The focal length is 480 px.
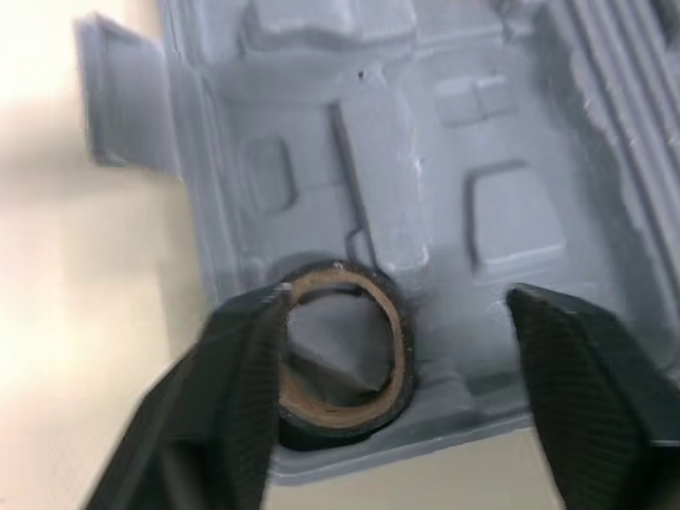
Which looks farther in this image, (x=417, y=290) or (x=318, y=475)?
(x=417, y=290)

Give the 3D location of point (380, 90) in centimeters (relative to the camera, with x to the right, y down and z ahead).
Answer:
(1.2, -4.9, 14.2)

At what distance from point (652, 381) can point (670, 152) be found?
3.66 inches

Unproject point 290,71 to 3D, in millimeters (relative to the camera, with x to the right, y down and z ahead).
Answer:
(-15, -55, 142)

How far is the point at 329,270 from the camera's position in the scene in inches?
4.89

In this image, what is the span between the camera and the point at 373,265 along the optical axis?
0.12 m

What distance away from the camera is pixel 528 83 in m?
0.14

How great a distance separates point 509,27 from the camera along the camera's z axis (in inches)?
5.75

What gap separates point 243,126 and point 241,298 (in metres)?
0.06

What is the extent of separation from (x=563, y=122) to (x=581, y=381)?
3.77 inches

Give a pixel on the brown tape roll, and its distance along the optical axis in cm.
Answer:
[338,355], 12.1 cm

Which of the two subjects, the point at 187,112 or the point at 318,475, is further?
the point at 187,112

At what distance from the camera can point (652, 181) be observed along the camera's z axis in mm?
127

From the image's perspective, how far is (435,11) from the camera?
148mm

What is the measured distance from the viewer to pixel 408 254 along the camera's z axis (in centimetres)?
12.2

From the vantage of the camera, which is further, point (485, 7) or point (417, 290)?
point (485, 7)

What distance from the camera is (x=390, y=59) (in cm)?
14.4
